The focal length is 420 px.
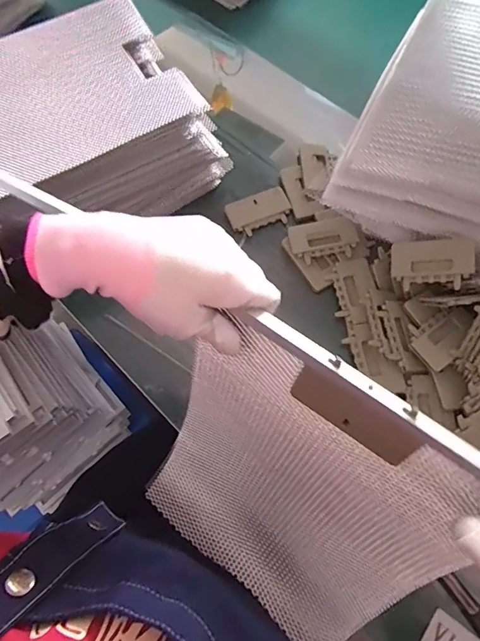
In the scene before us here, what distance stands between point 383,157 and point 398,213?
70 millimetres

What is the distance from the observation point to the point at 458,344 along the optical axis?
0.466m

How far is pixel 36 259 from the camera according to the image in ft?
0.806

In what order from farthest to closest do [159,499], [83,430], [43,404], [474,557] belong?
[83,430] > [43,404] > [159,499] > [474,557]

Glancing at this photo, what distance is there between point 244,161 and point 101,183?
0.886 ft

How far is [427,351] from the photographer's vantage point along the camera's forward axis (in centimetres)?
46.1

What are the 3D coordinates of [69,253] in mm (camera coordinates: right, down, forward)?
(-99, -39, 244)

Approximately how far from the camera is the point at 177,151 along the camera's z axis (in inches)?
19.14

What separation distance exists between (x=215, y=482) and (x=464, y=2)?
699 mm

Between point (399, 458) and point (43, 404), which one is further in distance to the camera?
point (43, 404)

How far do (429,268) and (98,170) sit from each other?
0.384m

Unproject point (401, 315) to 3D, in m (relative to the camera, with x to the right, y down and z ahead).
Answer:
(0.188, -0.006, 0.490)

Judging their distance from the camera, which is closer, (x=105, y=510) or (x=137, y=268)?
(x=137, y=268)

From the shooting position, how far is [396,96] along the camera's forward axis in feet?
1.646

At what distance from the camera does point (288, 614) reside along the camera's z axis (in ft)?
1.419

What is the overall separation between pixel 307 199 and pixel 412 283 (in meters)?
0.186

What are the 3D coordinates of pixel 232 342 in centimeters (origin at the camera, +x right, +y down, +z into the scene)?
(-0.6, 1.6, 29.3)

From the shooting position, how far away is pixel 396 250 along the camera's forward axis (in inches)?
19.74

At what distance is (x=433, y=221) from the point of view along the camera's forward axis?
500 millimetres

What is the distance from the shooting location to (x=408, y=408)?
9.85 inches

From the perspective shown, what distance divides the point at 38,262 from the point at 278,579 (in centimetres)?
39.8

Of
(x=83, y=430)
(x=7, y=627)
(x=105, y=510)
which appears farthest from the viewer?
(x=83, y=430)

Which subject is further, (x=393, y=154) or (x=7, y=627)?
(x=393, y=154)
